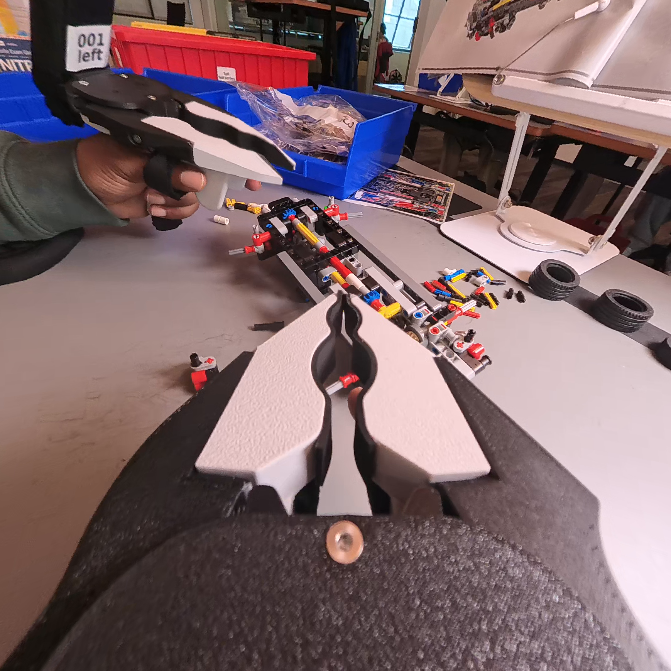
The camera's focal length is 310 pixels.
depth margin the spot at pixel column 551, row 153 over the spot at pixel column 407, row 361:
1.471 m
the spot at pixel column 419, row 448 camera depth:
0.069 m
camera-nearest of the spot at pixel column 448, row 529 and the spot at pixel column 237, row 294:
the spot at pixel column 448, row 529
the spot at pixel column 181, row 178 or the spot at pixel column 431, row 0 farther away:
the spot at pixel column 431, row 0
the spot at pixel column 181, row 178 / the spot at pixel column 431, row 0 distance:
5.485 m
